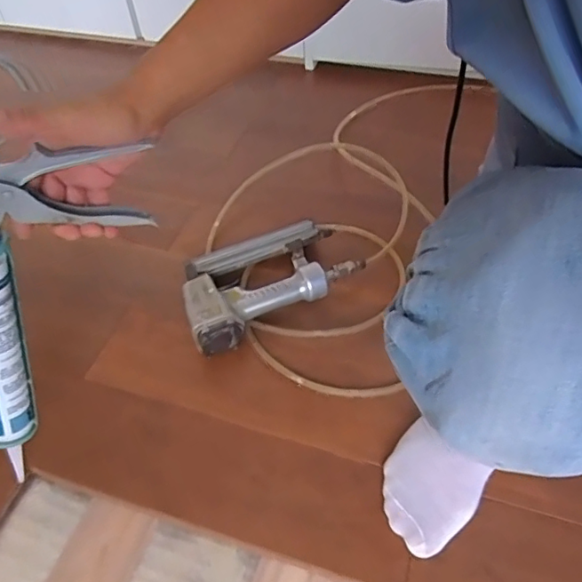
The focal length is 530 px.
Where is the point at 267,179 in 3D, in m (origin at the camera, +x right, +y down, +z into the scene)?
(-0.040, -0.185, 0.886)

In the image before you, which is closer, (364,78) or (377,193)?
(377,193)

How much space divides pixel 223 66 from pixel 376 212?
468mm

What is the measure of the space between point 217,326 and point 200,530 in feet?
0.767

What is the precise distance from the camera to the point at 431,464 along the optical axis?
581 mm

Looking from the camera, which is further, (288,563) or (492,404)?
(288,563)

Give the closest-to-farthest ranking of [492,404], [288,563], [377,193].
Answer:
[492,404], [288,563], [377,193]

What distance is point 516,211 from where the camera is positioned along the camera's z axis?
23.9cm

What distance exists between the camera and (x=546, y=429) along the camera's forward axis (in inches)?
8.30

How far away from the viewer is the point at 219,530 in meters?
0.581

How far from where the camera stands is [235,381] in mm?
693

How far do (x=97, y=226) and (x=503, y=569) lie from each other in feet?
1.688

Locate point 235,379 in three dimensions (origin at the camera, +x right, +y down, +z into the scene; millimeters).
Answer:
(-73, 115, 694)

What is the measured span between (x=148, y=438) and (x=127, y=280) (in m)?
0.246

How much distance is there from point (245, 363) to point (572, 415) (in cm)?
53.3

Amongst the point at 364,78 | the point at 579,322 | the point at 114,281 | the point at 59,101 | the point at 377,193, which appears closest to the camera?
the point at 579,322

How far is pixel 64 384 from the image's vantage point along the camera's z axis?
0.710m

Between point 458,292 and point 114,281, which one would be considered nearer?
point 458,292

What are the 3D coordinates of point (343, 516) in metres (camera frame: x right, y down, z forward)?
(0.056, 0.239, 0.566)

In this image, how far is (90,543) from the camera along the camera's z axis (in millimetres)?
581

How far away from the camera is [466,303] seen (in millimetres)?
220

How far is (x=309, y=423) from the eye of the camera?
648 millimetres

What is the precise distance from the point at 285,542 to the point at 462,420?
39.3cm
